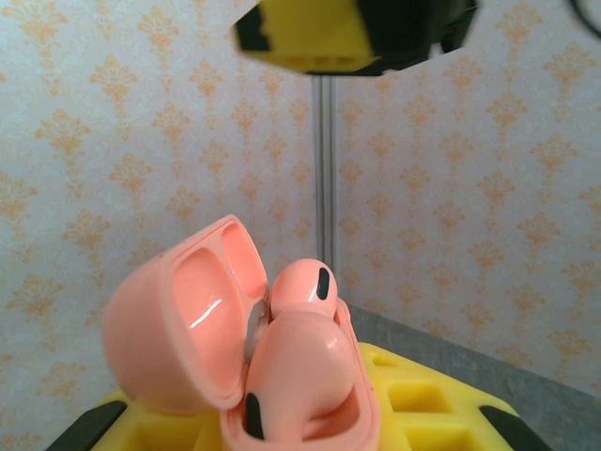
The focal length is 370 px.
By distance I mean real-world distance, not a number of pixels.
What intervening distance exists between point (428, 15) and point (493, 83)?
1.731 ft

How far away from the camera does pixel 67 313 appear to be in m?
0.472

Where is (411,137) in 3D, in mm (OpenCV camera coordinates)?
(214, -164, 680)

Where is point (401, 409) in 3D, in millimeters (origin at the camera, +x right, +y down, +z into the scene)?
(20, 34, 69)

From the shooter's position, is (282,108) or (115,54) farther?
(282,108)

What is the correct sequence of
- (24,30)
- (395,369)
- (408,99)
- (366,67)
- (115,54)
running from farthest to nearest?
1. (408,99)
2. (115,54)
3. (24,30)
4. (366,67)
5. (395,369)

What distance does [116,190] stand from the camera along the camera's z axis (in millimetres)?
493

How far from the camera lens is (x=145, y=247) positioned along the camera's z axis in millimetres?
540

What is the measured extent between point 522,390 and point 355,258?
0.395 m

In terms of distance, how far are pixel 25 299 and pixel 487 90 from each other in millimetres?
708

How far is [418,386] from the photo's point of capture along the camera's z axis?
2.69 inches

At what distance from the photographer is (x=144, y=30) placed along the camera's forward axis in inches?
18.90

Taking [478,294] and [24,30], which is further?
[478,294]

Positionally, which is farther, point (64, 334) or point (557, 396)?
point (557, 396)

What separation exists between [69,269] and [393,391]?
50.2cm

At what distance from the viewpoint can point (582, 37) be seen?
1.611 ft

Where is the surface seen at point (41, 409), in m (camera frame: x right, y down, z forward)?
(-0.325, 0.234, 0.468)

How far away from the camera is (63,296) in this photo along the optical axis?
465 millimetres

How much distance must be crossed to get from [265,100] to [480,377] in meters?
0.591

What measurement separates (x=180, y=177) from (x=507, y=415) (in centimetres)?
55.7

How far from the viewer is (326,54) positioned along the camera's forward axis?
6.37 inches

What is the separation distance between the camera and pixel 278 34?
0.533 ft

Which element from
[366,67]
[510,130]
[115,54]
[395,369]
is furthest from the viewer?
[510,130]
